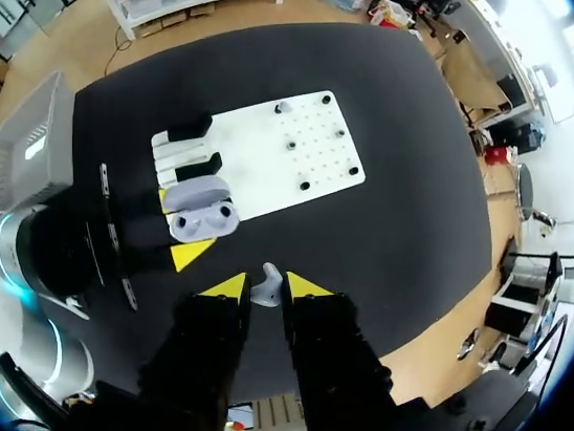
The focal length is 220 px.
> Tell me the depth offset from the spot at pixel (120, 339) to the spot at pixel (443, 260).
9.5 cm
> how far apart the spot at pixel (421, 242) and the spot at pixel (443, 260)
8.4 cm
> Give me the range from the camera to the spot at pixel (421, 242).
34.8 cm
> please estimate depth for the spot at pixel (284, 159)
30.4 cm
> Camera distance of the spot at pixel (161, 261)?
28.3 cm
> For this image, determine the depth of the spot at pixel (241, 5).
104.1 cm
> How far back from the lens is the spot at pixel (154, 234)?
28.2 cm
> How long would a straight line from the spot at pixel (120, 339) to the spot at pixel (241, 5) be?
191.3 cm
